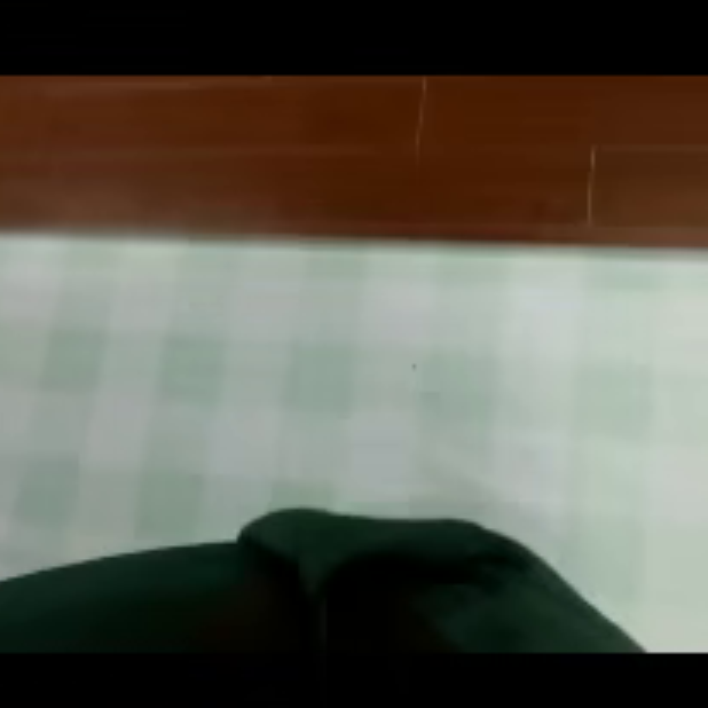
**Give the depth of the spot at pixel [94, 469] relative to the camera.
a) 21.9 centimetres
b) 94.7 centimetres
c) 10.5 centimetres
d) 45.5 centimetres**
d

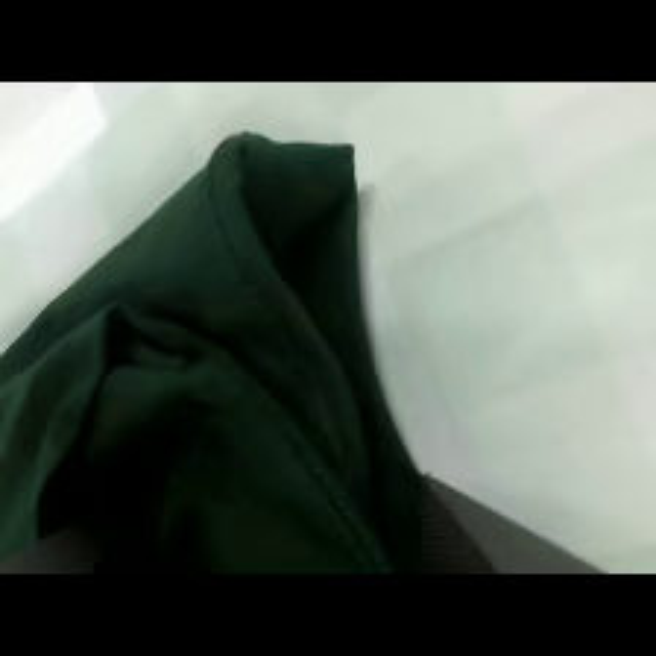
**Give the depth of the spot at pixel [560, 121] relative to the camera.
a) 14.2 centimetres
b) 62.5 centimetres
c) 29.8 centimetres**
a

